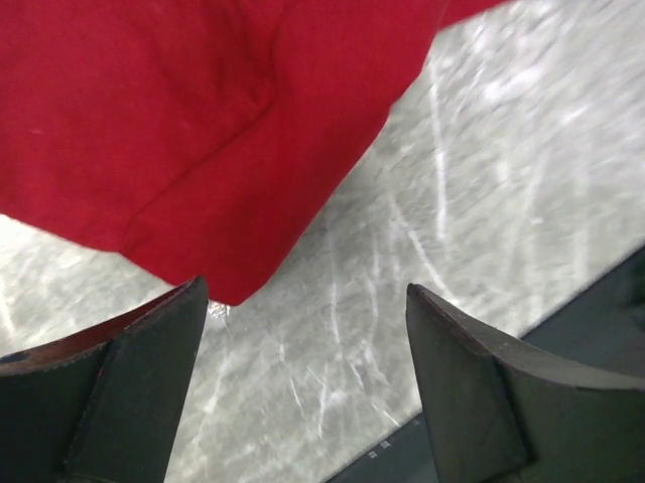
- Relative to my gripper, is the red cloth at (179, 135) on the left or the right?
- Should be left.
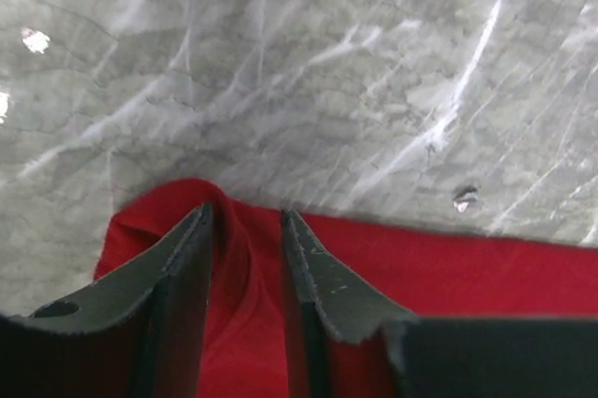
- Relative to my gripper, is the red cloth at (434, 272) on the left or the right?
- Should be right.
